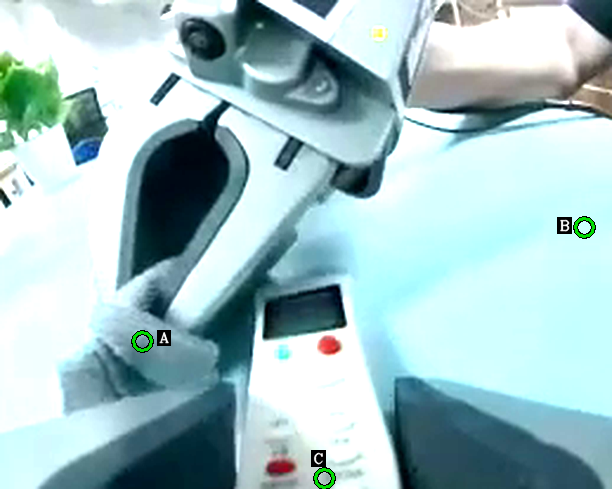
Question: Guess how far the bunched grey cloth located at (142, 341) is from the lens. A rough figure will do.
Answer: 108 millimeters

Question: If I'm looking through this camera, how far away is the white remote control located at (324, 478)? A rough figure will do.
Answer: 82 millimeters

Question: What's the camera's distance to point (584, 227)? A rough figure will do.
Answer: 148 millimeters

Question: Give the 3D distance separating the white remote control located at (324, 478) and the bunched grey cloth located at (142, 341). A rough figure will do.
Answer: 67 millimeters

